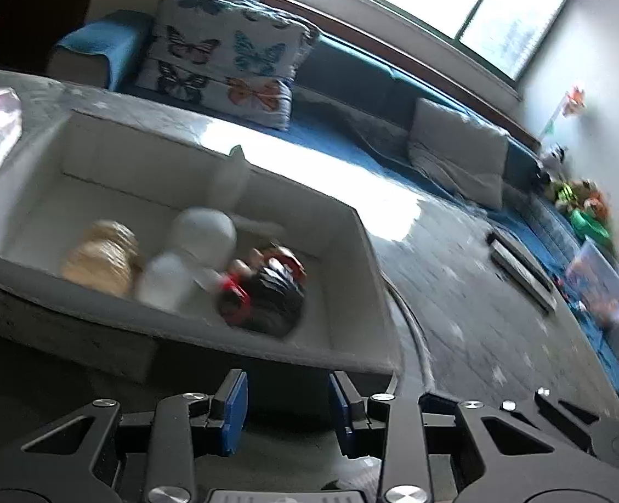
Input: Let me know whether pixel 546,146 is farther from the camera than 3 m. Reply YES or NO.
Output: NO.
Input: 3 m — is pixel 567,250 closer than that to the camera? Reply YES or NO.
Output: YES.
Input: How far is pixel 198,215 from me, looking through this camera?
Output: About 0.288 m.
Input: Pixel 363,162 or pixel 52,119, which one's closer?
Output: Pixel 52,119.
